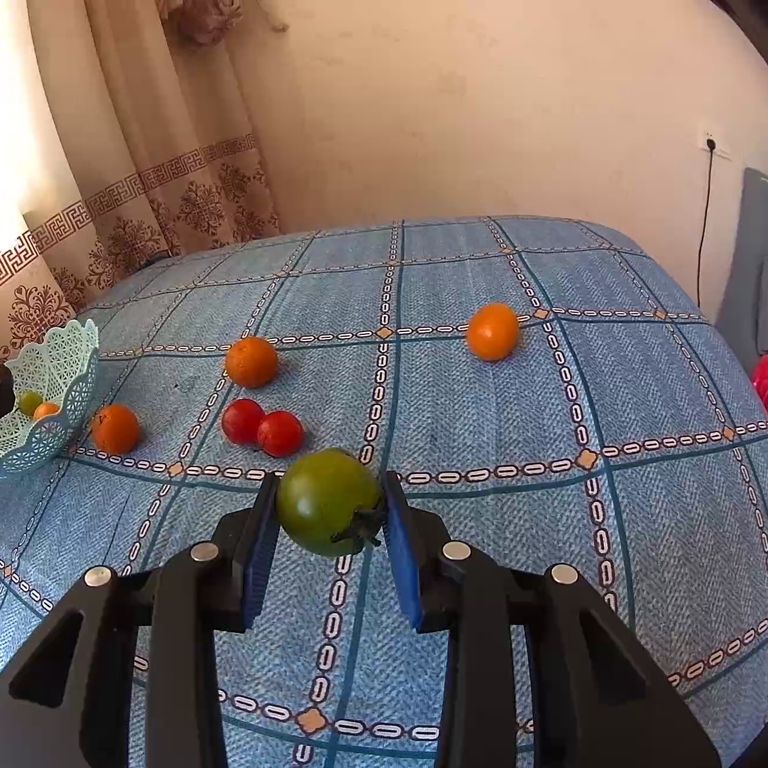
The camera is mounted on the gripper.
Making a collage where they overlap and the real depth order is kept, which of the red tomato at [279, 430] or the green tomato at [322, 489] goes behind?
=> The red tomato.
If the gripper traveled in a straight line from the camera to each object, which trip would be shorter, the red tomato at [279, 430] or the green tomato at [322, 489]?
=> The green tomato.
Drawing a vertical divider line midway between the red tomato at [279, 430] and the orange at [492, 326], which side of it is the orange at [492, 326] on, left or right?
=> Right.
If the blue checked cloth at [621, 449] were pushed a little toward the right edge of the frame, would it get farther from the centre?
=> Yes.
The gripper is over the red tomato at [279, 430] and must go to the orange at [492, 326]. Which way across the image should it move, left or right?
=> Right.
